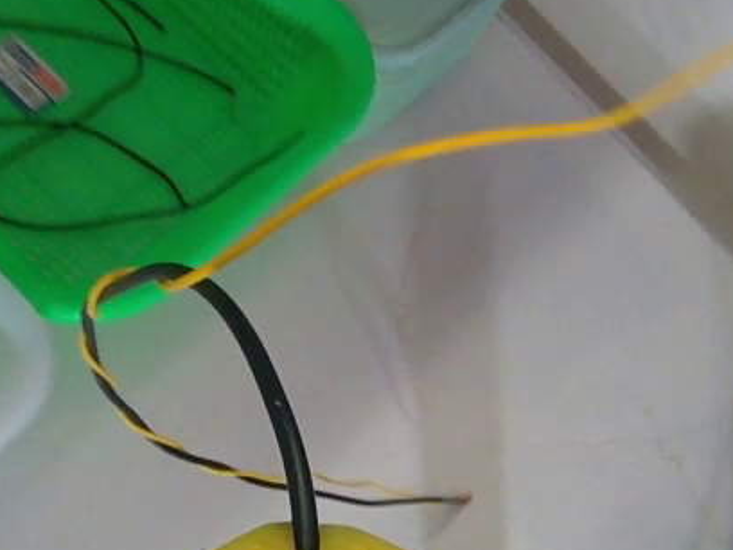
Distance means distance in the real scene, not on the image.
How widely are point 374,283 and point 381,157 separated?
0.318 ft

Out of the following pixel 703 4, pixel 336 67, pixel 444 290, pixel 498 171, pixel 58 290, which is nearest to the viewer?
pixel 58 290

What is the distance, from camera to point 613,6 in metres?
0.646

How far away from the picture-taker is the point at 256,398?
0.411 meters

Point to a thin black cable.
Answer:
(284, 430)

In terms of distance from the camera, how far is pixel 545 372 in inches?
19.56

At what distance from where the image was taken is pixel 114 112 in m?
0.445

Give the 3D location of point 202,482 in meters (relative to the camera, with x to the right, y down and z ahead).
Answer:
(-0.091, 0.115, 0.380)

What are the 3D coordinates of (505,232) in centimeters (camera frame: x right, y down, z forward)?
(10.2, -3.1, 53.4)

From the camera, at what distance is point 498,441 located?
1.514ft

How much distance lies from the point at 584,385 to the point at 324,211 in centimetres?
21.8

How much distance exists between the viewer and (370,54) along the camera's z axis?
420 mm

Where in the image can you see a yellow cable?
(532, 128)

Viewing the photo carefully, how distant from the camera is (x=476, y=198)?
53.8 cm

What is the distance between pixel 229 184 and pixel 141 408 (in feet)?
0.512

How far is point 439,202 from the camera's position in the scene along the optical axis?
1.716 ft

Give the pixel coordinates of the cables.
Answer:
(272, 394)

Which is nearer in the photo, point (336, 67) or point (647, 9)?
point (336, 67)

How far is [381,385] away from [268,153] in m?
0.170

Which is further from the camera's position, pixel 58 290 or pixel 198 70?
pixel 198 70
